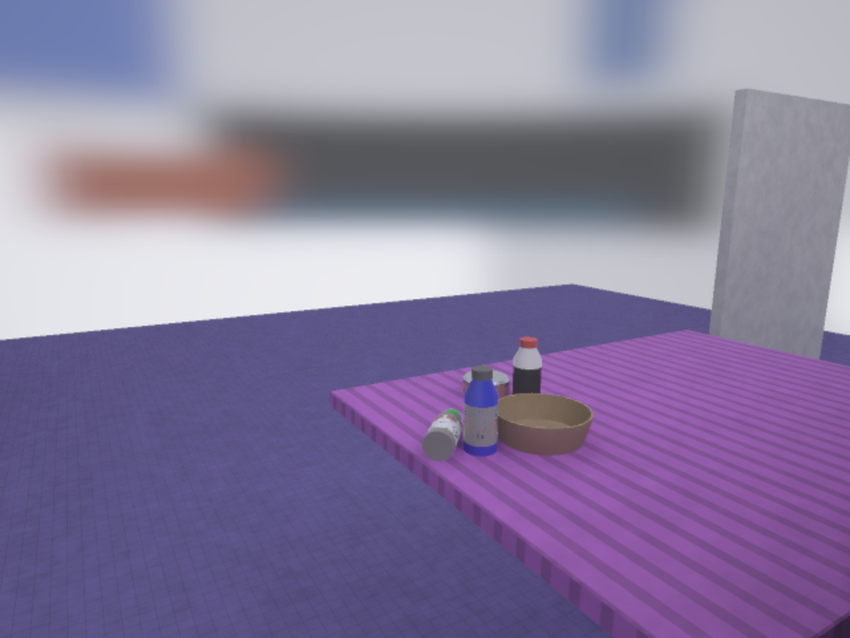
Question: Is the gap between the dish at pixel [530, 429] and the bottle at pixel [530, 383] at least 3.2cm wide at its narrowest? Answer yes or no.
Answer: yes

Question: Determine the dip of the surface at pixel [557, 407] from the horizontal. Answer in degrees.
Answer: 76°

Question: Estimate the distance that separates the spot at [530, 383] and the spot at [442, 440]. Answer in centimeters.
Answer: 26.5cm

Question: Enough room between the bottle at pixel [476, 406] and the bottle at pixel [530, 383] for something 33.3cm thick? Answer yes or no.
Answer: no

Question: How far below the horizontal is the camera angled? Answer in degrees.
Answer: 12°

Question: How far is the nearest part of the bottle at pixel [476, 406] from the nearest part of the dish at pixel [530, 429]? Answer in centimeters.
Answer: 0.7cm

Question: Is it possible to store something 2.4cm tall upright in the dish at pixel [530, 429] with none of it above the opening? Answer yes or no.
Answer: yes

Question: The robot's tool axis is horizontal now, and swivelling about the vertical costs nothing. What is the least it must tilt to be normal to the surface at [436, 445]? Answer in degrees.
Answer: 0°

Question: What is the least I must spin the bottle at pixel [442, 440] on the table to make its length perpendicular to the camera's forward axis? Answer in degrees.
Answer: 77°

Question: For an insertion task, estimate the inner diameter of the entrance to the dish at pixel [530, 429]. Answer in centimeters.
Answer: 14.3cm

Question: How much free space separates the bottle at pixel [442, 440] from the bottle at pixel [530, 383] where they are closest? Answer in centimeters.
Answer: 15.8cm

